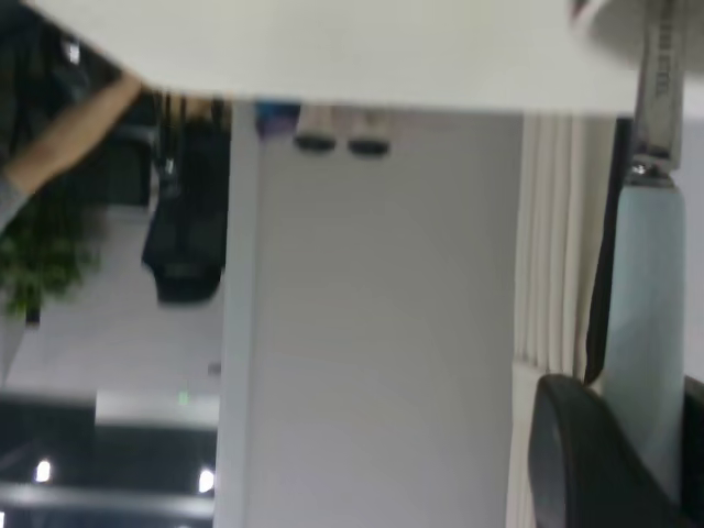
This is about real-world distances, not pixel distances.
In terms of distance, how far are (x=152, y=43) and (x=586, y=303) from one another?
30.68 inches

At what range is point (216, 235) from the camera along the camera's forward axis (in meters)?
2.94

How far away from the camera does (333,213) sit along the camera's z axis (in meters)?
1.39

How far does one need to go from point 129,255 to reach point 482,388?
3452 mm

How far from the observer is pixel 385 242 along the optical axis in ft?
4.55

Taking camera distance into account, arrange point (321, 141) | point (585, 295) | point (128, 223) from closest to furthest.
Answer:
1. point (585, 295)
2. point (321, 141)
3. point (128, 223)

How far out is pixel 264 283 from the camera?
1.40 m

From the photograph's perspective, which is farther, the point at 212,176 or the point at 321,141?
the point at 212,176

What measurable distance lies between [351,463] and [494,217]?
589mm

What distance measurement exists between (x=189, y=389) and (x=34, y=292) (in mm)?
1141

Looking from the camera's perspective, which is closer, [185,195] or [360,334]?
[360,334]

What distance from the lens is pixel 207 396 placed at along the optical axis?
436.0 centimetres

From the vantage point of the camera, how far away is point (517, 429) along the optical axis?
3.891 ft

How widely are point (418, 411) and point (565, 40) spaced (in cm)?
108.5

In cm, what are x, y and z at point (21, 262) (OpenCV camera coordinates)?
(-208.6, -6.1, 420.1)

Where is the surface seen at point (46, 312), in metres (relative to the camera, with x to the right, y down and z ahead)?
(-2.012, 0.263, 4.377)

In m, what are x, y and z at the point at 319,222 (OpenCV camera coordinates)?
(-0.083, -0.103, 1.391)

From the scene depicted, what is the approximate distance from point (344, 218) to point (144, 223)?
323.4 cm

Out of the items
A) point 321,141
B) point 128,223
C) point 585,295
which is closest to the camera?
point 585,295

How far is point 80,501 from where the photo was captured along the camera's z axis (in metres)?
4.66

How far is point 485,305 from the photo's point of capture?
54.37 inches

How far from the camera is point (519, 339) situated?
115.8 cm

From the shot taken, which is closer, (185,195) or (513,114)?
(513,114)
